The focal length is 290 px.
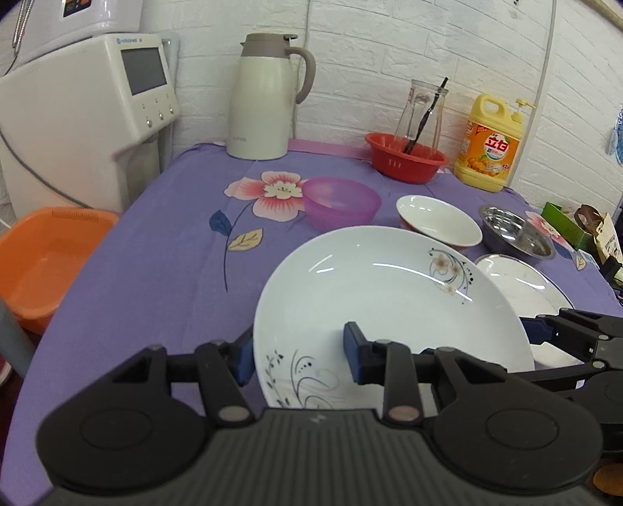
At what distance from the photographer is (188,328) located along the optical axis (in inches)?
8.49

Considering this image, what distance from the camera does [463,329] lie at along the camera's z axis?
18.0 centimetres

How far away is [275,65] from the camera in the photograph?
0.441 metres

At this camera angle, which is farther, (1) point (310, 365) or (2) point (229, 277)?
(2) point (229, 277)

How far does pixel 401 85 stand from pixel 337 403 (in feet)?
2.241

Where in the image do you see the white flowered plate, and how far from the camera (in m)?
(389, 304), 0.187 m

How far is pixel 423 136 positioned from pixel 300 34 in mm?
351

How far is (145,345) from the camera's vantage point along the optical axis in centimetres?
19.2

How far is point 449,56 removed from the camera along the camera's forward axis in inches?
20.82

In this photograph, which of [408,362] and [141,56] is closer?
[408,362]

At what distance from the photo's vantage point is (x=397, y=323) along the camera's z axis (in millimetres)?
179

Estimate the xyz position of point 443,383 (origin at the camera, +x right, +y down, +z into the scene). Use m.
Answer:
(0.036, 0.037, 0.075)

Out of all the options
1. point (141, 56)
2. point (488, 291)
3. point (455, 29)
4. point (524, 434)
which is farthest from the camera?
point (455, 29)

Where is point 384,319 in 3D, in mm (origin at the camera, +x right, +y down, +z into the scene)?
(40, 38, 179)

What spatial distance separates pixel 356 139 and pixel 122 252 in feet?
1.880

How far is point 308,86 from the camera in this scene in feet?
1.543

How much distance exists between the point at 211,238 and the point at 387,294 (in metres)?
0.215

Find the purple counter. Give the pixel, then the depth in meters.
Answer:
(156,273), 0.256 meters

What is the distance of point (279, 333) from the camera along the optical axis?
142 millimetres
